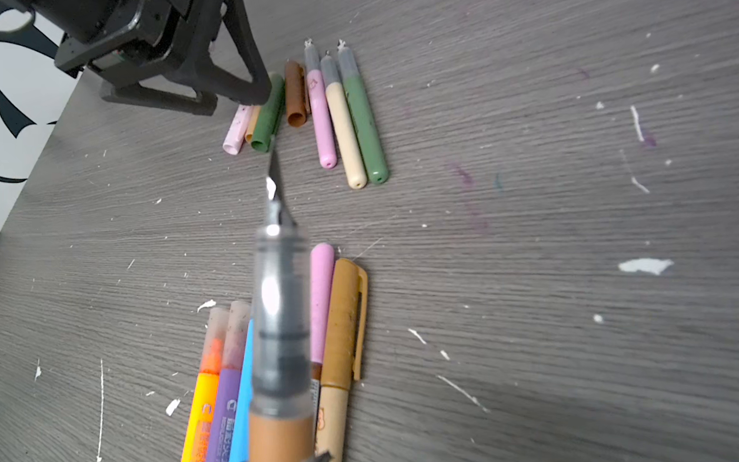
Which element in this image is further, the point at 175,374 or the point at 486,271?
the point at 175,374

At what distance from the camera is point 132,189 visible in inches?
13.87

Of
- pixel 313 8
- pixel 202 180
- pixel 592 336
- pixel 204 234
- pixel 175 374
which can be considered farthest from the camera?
pixel 313 8

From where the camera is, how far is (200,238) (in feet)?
0.884

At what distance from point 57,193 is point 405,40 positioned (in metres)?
0.466

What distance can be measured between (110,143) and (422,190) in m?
0.411

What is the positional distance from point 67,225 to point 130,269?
176mm

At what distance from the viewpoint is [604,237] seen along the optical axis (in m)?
0.166

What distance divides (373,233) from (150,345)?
17.0 centimetres

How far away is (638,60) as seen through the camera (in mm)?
194

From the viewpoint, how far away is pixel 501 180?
0.193 m

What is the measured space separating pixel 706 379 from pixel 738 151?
74mm

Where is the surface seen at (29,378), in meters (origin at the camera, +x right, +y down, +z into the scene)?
(-0.304, 0.124, 0.294)

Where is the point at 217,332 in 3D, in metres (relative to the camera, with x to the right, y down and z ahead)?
(-0.086, 0.054, 0.207)

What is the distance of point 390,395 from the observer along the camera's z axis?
164mm

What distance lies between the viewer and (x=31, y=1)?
0.149 meters

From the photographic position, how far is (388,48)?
0.271 meters

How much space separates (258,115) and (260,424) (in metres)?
0.251

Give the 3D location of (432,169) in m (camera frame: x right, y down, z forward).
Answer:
(0.029, -0.028, 0.211)

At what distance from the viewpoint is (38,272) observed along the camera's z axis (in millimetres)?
374

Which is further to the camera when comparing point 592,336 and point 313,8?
point 313,8

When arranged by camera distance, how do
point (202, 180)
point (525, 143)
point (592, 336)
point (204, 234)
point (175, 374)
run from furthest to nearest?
1. point (202, 180)
2. point (204, 234)
3. point (175, 374)
4. point (525, 143)
5. point (592, 336)

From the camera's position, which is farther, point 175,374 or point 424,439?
point 175,374
